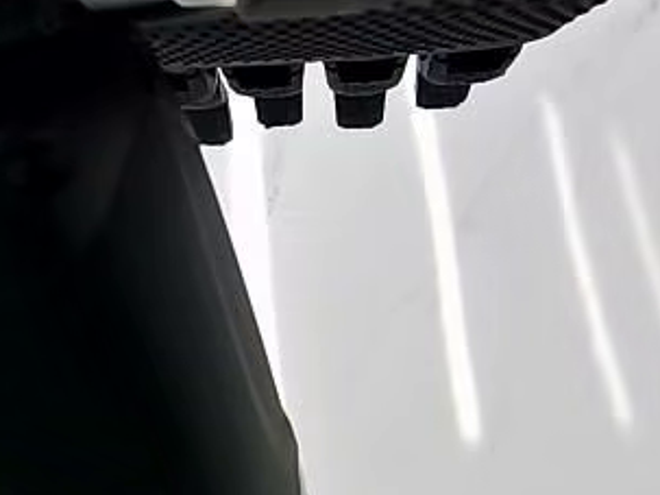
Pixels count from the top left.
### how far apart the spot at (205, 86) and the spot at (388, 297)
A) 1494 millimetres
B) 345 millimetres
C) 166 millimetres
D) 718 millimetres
D)

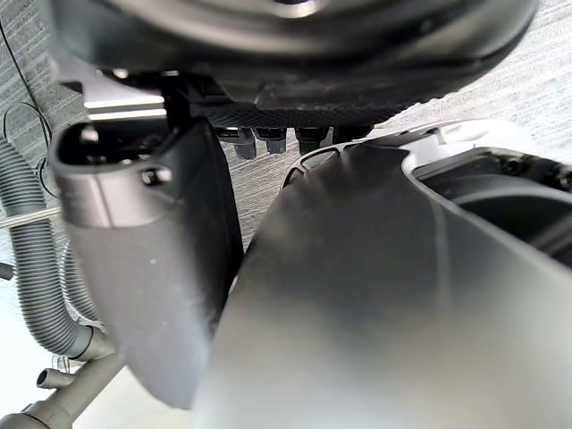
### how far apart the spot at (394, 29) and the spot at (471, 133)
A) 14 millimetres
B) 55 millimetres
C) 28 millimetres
B)

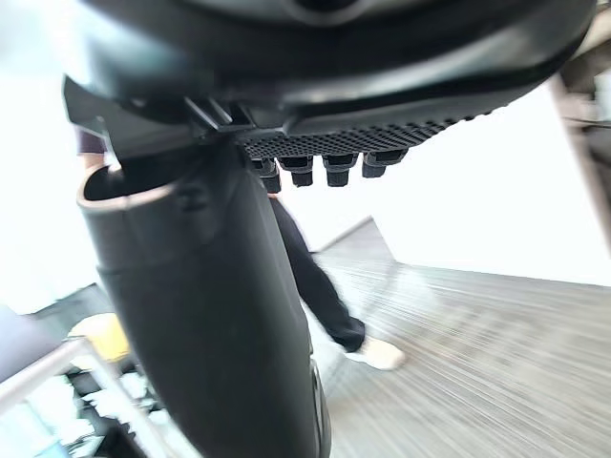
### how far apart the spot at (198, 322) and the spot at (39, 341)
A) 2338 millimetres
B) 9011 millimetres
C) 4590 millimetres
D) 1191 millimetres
D)

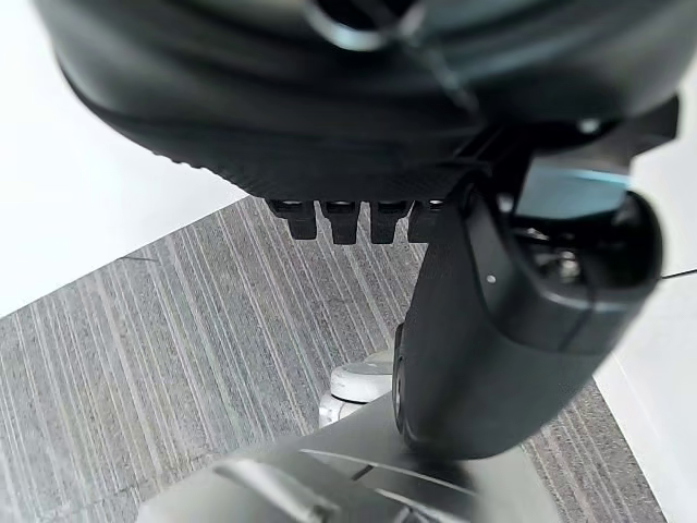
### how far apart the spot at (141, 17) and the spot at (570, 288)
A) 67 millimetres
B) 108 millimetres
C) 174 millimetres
A)

